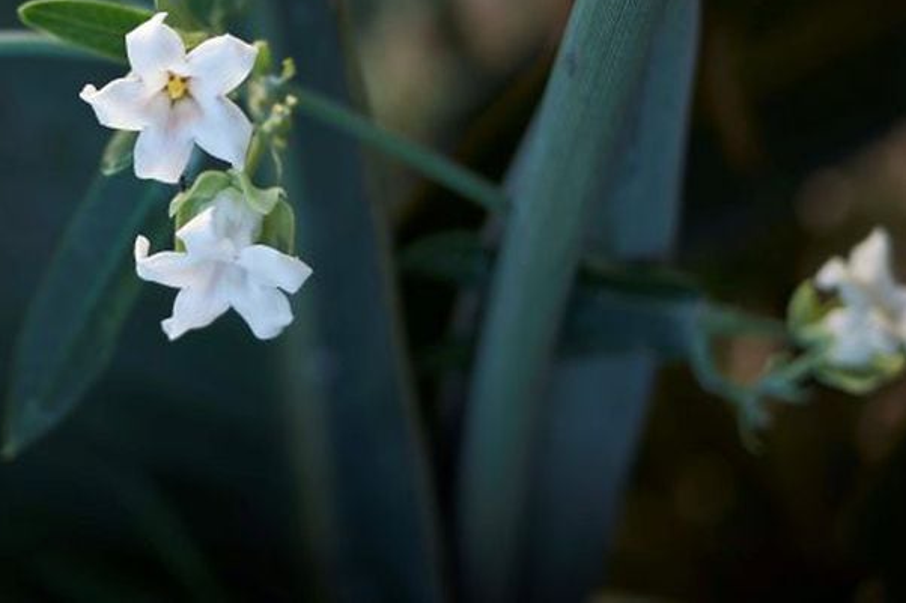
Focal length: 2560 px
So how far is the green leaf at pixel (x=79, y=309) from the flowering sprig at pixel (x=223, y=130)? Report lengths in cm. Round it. approximately 5 centimeters
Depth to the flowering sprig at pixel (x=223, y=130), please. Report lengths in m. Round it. approximately 0.31 meters
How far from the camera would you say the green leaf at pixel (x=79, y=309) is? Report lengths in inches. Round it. approximately 14 inches
